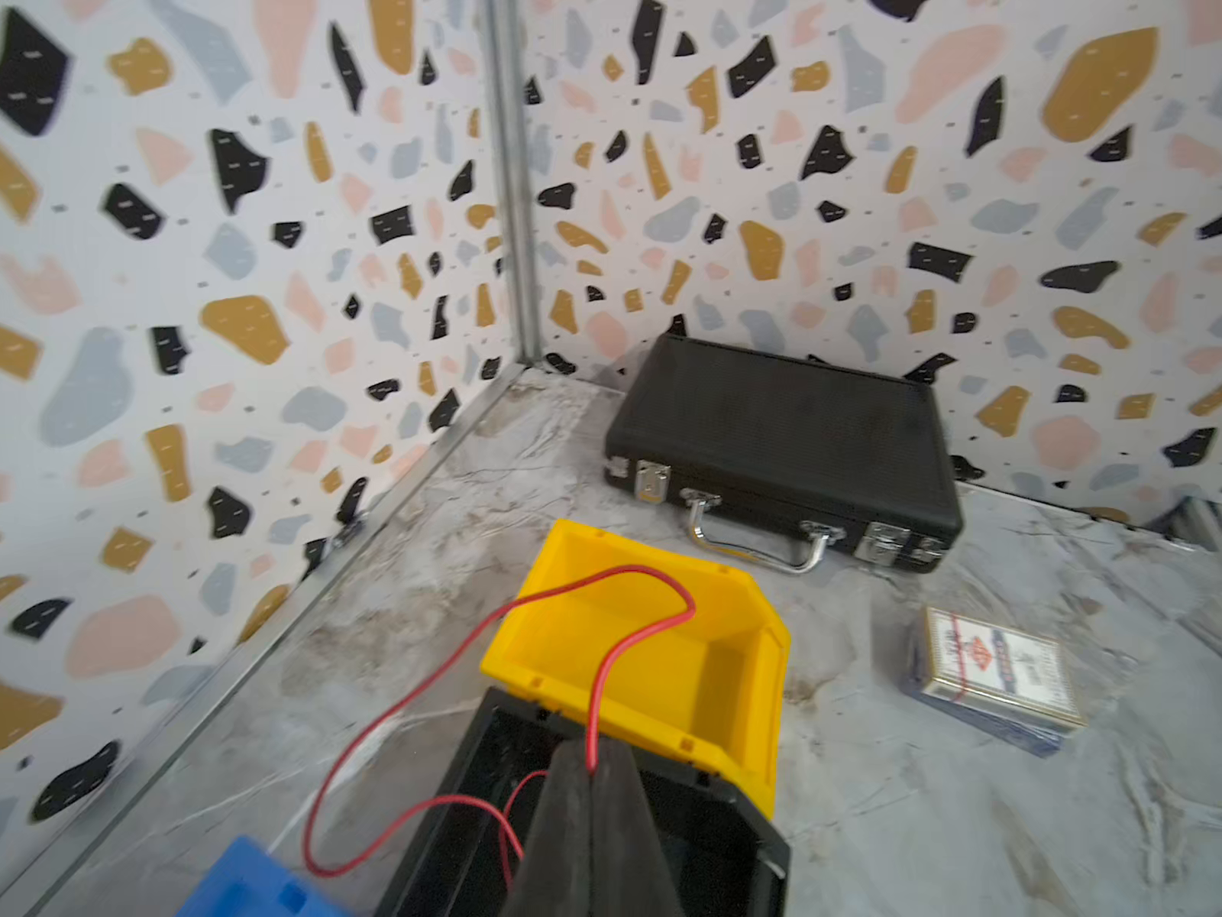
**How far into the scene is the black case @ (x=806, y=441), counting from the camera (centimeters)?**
45.6

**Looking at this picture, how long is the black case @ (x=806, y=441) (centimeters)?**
28.8

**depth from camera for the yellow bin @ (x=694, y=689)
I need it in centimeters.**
36.6

